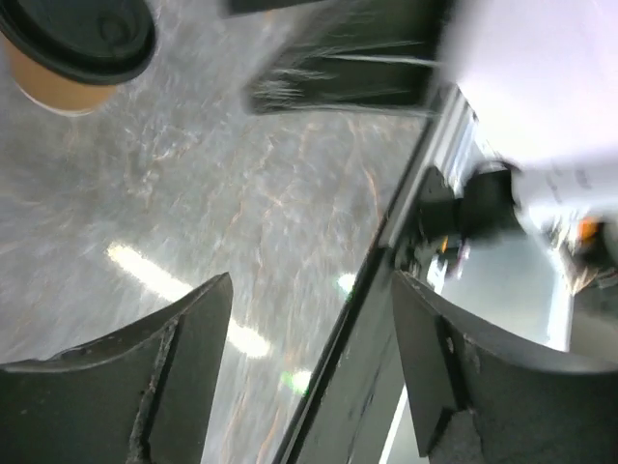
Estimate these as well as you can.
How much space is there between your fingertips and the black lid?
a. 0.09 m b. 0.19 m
b. 0.19 m
